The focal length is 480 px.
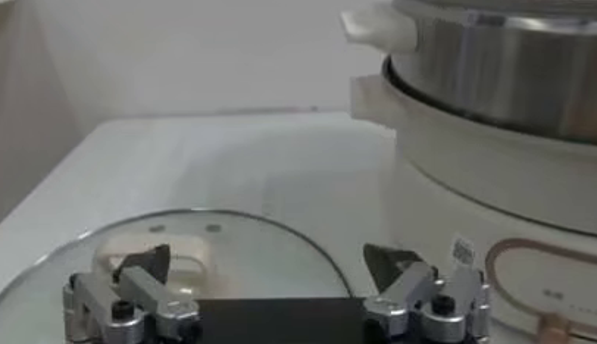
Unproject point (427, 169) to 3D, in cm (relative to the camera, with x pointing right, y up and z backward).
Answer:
(9.0, 0.2, -35.6)

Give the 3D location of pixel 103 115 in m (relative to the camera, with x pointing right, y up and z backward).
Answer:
(-0.307, 0.088, -0.727)

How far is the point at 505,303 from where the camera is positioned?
0.335 metres

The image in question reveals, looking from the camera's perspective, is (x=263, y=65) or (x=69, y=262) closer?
(x=69, y=262)

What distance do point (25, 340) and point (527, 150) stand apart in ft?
1.163

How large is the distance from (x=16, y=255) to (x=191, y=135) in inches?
11.34

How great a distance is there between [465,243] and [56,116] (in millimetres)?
644

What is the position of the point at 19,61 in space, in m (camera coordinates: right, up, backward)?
(-0.428, 0.170, -0.688)

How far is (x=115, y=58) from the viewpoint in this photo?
688 mm

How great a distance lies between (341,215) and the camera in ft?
1.567

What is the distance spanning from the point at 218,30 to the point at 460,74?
45.3 centimetres

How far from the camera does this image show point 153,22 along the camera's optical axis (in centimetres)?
66.6

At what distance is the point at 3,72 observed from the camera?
2.281 feet

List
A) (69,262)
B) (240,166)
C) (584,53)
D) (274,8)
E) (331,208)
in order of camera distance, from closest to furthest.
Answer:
1. (584,53)
2. (69,262)
3. (331,208)
4. (240,166)
5. (274,8)

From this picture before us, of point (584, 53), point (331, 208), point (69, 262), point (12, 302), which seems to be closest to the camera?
point (584, 53)

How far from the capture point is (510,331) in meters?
0.349

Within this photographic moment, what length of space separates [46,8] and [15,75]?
12.4cm

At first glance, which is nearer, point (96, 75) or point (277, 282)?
point (277, 282)

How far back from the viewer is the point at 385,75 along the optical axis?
1.246 feet

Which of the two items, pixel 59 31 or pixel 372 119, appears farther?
pixel 59 31

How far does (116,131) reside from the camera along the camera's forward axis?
0.678 metres

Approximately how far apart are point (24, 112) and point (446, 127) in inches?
26.48

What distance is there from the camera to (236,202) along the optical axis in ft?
1.649
